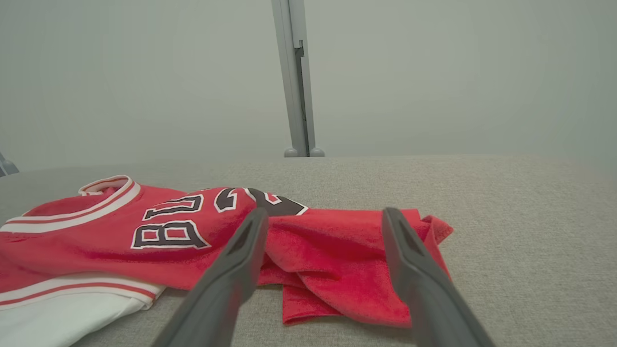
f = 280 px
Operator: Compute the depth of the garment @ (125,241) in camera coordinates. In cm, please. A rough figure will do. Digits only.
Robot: 23
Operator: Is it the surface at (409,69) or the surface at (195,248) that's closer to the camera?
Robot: surface at (195,248)
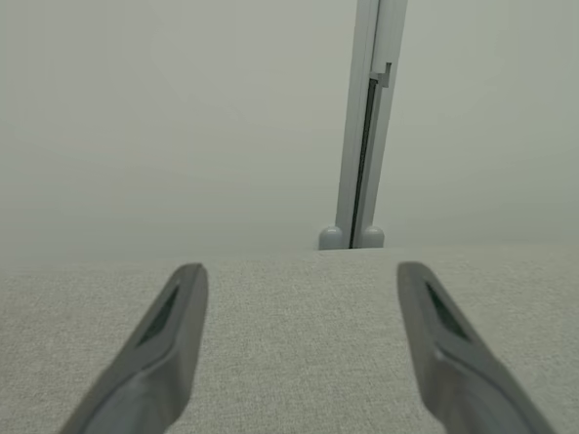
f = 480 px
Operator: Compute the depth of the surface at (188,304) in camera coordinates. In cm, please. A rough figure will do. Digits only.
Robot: 9
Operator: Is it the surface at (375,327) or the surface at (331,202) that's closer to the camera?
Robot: surface at (375,327)
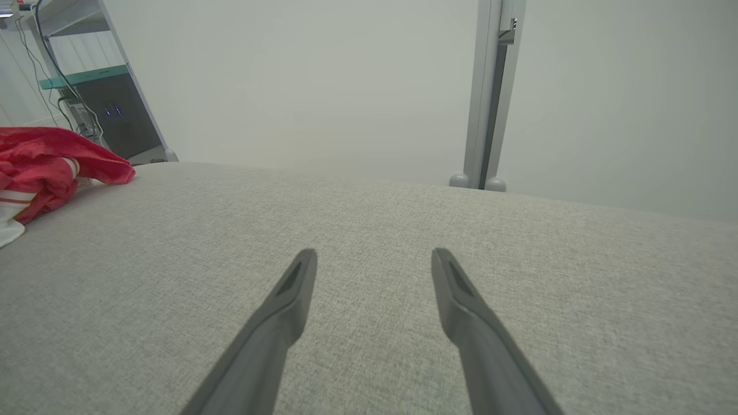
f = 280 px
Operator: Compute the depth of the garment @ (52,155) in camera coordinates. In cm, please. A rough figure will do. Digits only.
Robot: 31
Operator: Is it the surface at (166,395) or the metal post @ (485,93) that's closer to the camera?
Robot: surface at (166,395)
